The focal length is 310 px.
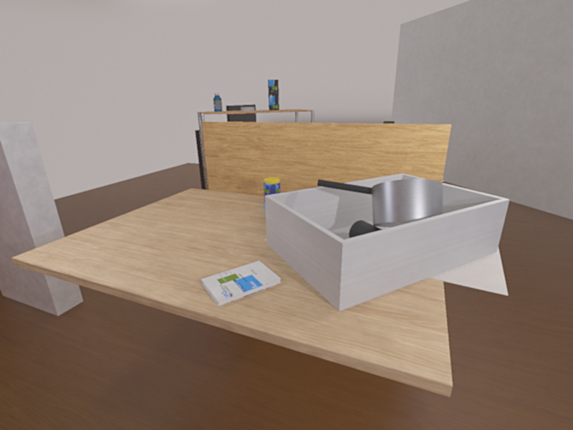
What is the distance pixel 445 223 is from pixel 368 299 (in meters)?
0.283

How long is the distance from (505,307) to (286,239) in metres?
1.870

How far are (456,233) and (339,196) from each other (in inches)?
15.74

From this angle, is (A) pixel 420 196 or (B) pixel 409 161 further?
(B) pixel 409 161

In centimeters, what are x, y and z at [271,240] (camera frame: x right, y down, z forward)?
(-5.0, 8.2, 100.1)

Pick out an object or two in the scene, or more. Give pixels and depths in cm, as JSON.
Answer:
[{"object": "pot", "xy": [399, 200], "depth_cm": 84.6}, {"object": "book", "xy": [239, 282], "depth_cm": 80.2}]

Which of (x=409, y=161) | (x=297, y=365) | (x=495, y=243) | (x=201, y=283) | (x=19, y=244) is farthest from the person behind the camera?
(x=19, y=244)

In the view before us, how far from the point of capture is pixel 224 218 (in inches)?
50.50

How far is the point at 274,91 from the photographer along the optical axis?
84.41 inches

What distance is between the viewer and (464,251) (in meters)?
0.877

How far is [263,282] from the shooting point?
800mm

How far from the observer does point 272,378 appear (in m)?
1.522

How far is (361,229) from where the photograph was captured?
3.170 ft

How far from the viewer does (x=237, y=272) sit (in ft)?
2.784

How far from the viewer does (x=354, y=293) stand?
28.01 inches

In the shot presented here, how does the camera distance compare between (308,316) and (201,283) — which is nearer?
(308,316)

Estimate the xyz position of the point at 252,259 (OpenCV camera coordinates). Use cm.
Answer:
(-10.4, 13.4, 94.8)

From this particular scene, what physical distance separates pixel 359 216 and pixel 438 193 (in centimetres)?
36.2
